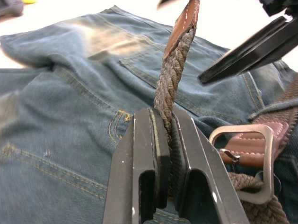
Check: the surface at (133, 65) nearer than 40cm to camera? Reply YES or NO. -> YES
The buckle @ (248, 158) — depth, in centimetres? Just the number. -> 10.9
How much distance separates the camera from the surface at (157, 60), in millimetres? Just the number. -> 304
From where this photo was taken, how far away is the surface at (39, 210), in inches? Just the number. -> 6.0
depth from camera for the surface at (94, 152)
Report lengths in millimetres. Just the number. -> 188
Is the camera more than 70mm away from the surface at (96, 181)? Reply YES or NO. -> YES
